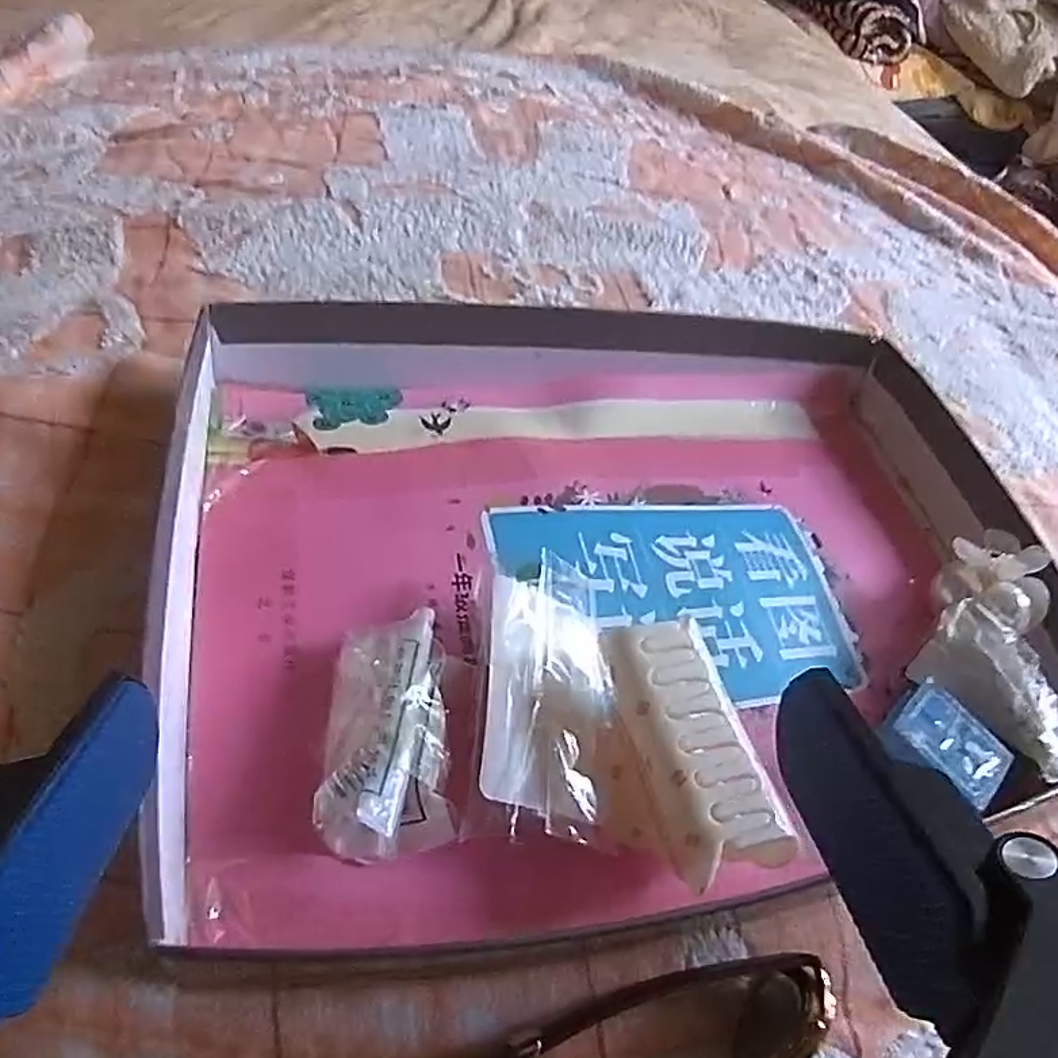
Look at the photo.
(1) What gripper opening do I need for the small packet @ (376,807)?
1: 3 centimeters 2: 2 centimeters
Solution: 1
